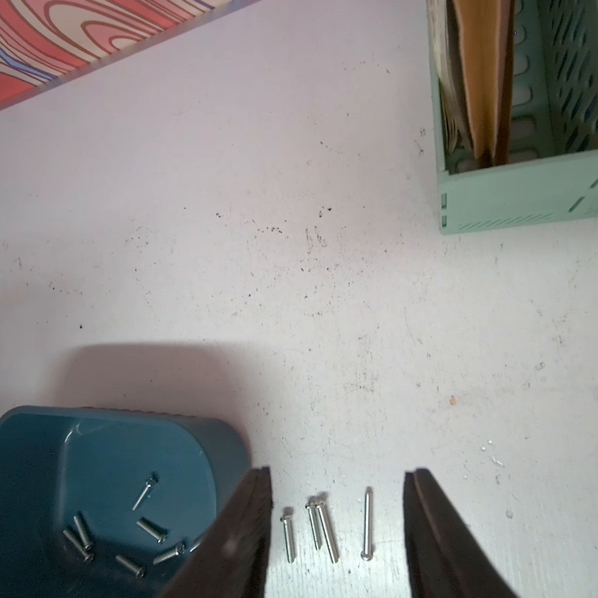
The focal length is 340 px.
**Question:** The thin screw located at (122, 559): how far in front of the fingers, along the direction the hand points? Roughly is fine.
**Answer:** ~11 cm

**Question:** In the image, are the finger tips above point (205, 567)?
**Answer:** yes

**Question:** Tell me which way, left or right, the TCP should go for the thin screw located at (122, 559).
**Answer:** left

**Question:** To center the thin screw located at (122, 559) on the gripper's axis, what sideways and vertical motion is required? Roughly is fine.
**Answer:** left 21 cm, then down 25 cm

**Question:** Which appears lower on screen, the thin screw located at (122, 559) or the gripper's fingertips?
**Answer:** the thin screw located at (122, 559)

